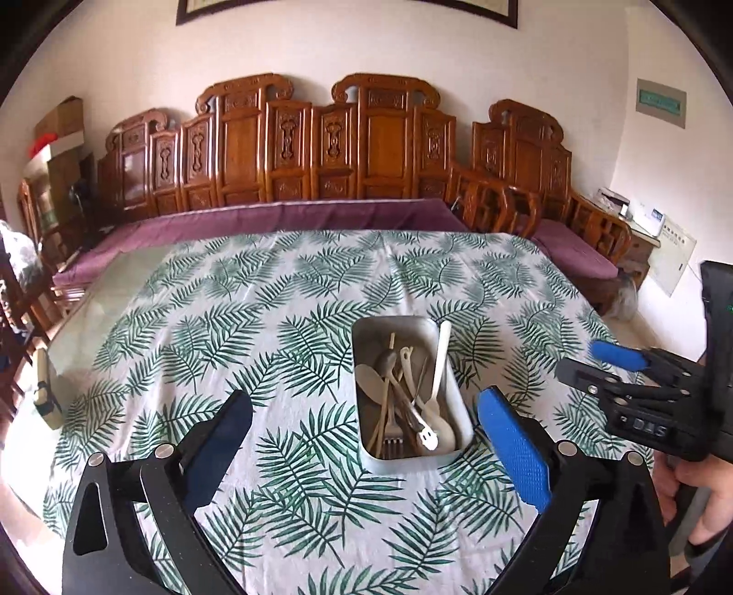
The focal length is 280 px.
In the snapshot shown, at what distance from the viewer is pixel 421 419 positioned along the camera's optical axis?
1.014 ft

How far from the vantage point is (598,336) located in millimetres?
465

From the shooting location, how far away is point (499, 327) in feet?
1.56

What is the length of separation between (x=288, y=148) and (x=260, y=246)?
2.559 ft

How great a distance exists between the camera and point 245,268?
22.87 inches

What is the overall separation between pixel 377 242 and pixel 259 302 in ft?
1.09

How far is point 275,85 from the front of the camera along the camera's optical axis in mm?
961

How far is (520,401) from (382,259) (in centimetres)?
41.6

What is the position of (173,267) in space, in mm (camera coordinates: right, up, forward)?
(-484, 111, 582)

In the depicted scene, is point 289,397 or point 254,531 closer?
point 254,531

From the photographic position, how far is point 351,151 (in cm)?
117.2

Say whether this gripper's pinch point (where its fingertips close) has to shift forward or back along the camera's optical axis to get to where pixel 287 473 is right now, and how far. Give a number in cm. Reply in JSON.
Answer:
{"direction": "forward", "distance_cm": 14.3}

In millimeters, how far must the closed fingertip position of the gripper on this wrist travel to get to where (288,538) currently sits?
232

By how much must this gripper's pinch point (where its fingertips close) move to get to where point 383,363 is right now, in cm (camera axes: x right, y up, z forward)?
(2.5, -4.0, 27.0)

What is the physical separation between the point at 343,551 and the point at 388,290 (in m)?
0.44

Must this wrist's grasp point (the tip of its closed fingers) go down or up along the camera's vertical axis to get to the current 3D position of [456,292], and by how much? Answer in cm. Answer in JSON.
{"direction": "up", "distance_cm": 7.4}

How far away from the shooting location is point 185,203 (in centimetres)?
118.1

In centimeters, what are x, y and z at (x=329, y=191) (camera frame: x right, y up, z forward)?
(-17.5, 57.6, 126.0)

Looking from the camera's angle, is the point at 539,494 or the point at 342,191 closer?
the point at 539,494

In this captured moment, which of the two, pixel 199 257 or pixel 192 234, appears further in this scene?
pixel 192 234

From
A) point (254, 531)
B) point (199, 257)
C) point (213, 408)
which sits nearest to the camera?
point (254, 531)

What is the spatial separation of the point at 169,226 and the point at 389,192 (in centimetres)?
107.7

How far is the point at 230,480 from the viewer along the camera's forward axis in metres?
0.26

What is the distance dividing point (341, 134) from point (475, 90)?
0.75m

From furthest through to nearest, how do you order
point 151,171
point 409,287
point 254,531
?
1. point 151,171
2. point 409,287
3. point 254,531

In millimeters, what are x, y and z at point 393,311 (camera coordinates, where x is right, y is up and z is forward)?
(48, 1, 496)

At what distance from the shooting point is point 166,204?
1.17m
